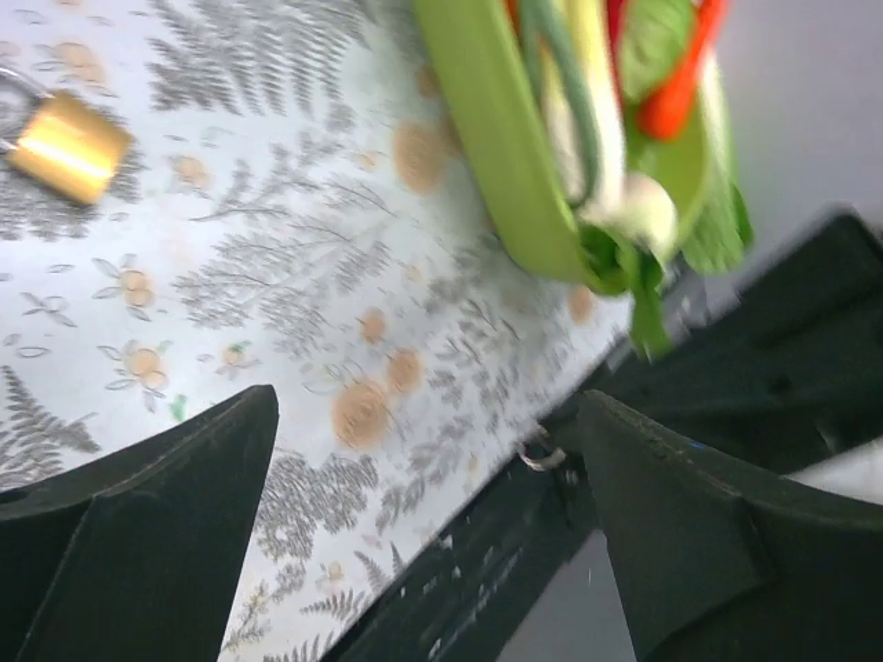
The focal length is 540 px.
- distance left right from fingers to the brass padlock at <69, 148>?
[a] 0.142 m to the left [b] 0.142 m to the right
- a
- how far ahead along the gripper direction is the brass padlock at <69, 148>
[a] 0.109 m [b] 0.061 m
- a
